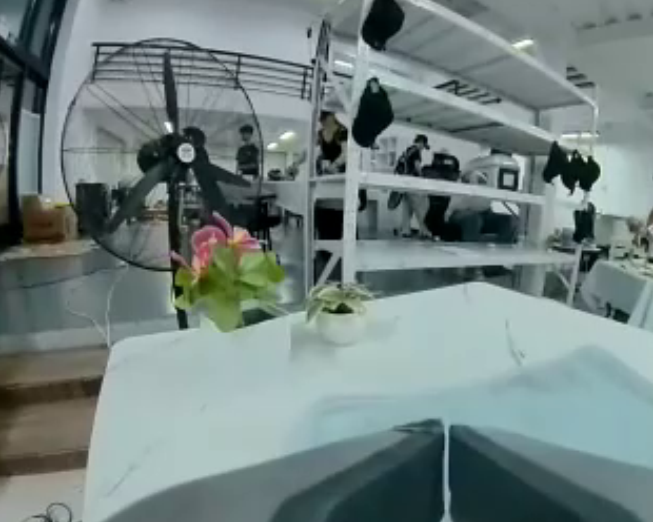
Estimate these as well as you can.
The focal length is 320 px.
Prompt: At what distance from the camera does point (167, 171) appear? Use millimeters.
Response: 1094

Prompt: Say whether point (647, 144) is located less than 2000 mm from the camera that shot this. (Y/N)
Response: N

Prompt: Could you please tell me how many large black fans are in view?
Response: One

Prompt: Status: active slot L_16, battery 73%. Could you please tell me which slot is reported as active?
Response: L_16

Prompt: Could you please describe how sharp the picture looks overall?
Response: Rather soft and low in detail

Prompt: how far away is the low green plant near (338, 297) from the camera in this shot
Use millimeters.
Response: 370

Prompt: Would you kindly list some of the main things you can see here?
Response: A fan, plants, a white table, metal shelves, hanging black items and people

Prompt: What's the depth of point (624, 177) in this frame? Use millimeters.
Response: 3860

